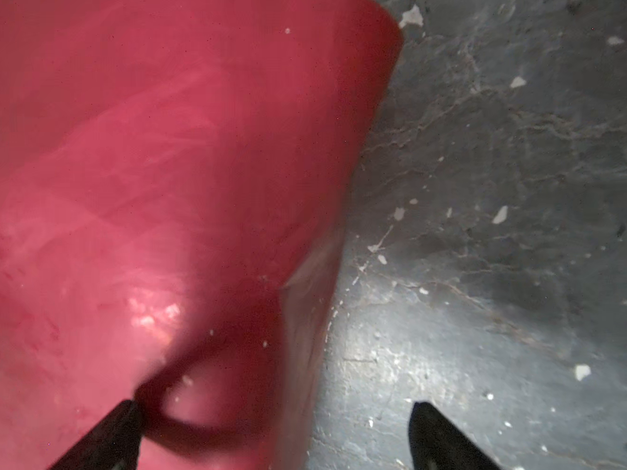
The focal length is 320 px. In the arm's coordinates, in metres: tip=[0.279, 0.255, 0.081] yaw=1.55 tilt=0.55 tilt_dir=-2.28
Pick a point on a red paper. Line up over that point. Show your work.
Red paper: pixel (112, 146)
Going straight down, the gripper lands at: (335, 325)
Gap right in the image ≈ -0.036 m
Gap up in the image ≈ 0.072 m
Image right, in the arm's axes = (cos(yaw), sin(yaw)) = (cos(1.55), sin(1.55)) = (0.021, 1.000)
Image up, in the arm's axes = (-sin(yaw), cos(yaw)) = (-1.000, 0.021)
Move = gap right × image right + gap up × image up = -0.036 × (0.021, 1.000) + 0.072 × (-1.000, 0.021) = (-0.073, -0.034) m
New position = tip + move = (0.279, 0.255) + (-0.073, -0.034) = (0.206, 0.221) m
Length of the move = √((-0.073)² + (-0.034)²) = 0.081 m
Lined up before the move (within 0.02 m)? 0.081 ≥ 0.02, so no
